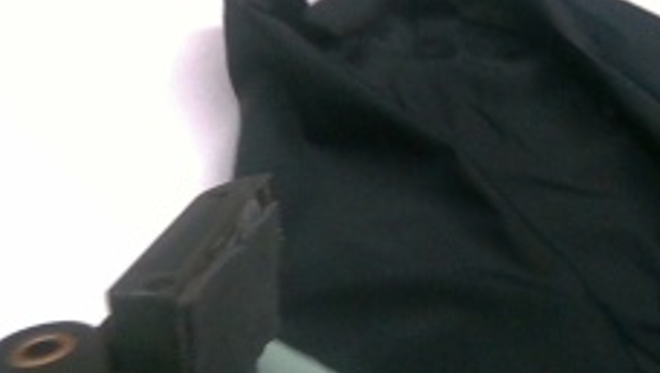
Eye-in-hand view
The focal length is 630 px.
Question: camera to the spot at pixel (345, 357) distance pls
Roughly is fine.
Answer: About 19 cm from the camera.

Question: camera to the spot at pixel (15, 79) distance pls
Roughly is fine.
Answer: About 26 cm from the camera.

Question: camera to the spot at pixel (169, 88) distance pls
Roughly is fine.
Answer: About 27 cm from the camera.

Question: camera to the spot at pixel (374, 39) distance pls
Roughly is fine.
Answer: About 30 cm from the camera.

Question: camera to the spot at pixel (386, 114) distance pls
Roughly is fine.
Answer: About 23 cm from the camera.

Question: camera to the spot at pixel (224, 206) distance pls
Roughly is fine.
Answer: About 9 cm from the camera.

